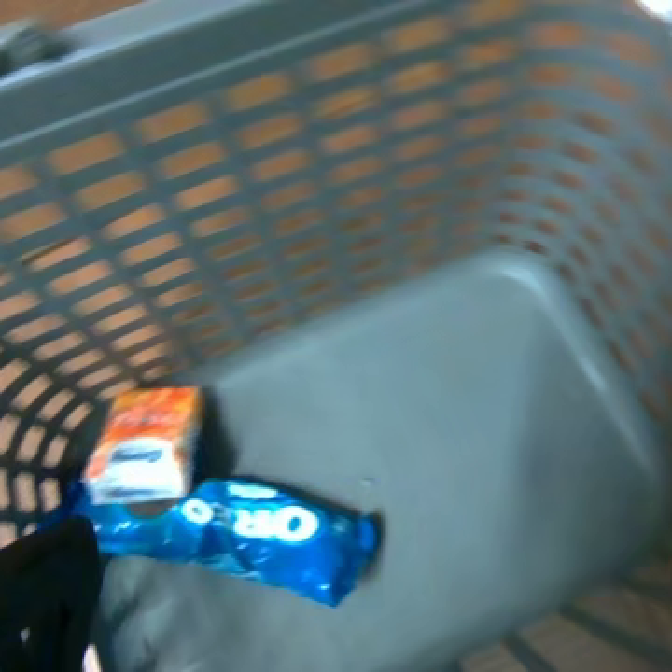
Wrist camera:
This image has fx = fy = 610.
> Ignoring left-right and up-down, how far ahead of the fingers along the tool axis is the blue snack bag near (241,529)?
20.3 centimetres
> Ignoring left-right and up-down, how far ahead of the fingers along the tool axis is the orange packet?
20.9 centimetres
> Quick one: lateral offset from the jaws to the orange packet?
left 13.9 centimetres
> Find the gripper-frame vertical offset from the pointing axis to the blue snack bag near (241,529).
down 19.0 centimetres
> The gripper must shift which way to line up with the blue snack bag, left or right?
left
